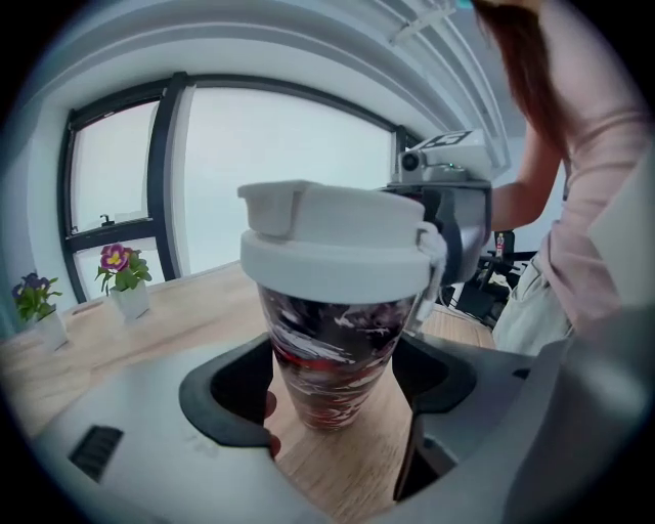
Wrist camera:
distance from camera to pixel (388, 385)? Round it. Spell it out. Sixteen centimetres
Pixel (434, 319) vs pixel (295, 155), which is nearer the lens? Pixel (434, 319)
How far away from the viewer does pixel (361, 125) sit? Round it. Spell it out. Ninety-seven centimetres
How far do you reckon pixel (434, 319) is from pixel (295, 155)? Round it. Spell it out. One hundred six centimetres
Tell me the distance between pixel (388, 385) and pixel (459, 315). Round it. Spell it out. Twenty-five centimetres
